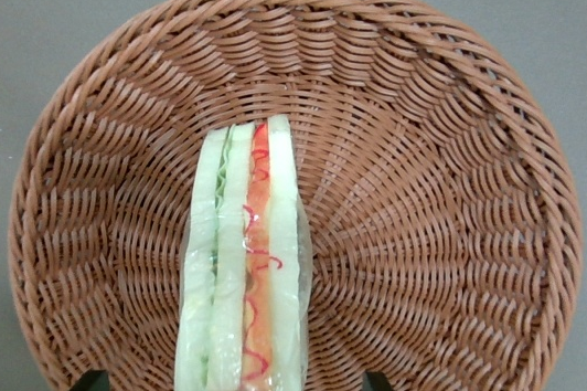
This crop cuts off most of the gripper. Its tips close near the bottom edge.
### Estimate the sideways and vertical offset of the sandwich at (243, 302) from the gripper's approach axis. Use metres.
0.001 to the right, 0.026 up

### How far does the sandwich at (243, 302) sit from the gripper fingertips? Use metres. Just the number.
0.029

